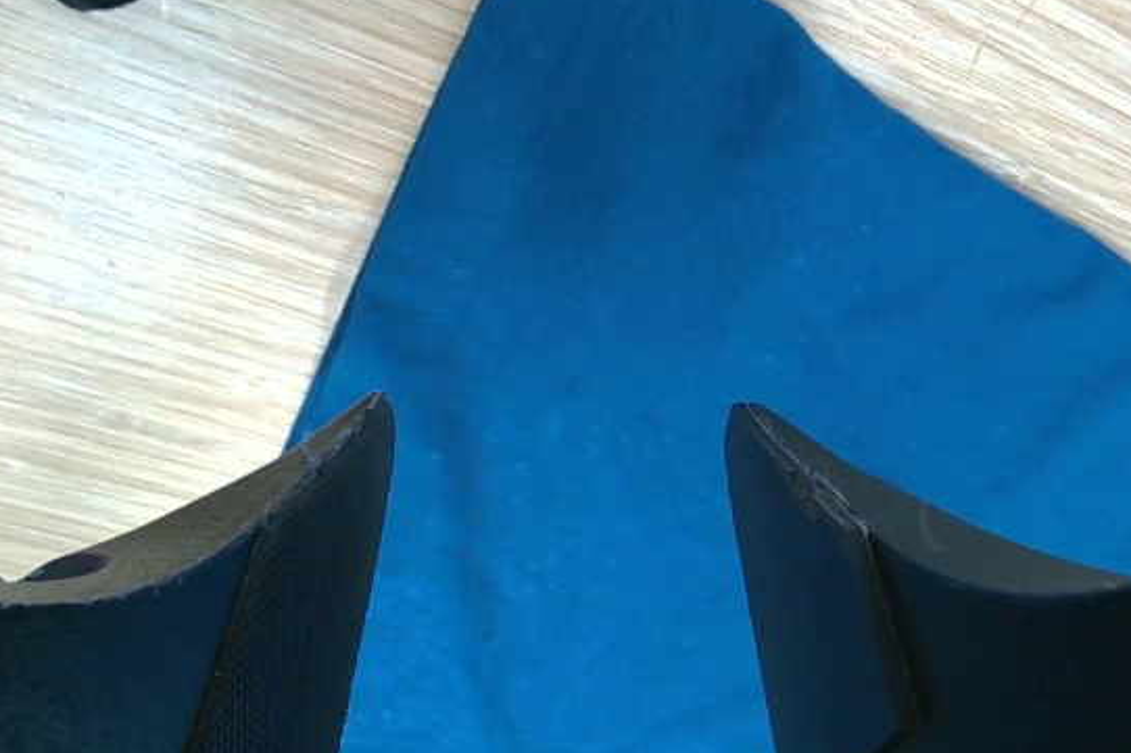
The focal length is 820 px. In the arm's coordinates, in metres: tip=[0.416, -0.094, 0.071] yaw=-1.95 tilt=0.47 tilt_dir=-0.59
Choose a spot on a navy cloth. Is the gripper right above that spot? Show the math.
Navy cloth: at (658, 220)
Spot straight below the gripper: (542, 293)
Gap right in the image ≈ 0.028 m
Gap up in the image ≈ 0.019 m
Image right, in the arm's axes = (cos(yaw), sin(yaw)) = (cos(-1.95), sin(-1.95)) = (-0.370, -0.929)
Image up, in the arm's axes = (-sin(yaw), cos(yaw)) = (0.929, -0.370)
Move = gap right × image right + gap up × image up = 0.028 × (-0.370, -0.929) + 0.019 × (0.929, -0.370) = (0.007, -0.033) m
Goal = tip + move = (0.416, -0.094) + (0.007, -0.033) = (0.423, -0.127) m
Distance to move = √(0.007² + (-0.033)²) = 0.034 m
Lined up (within 0.02 m)? 0.034 ≥ 0.02, so no
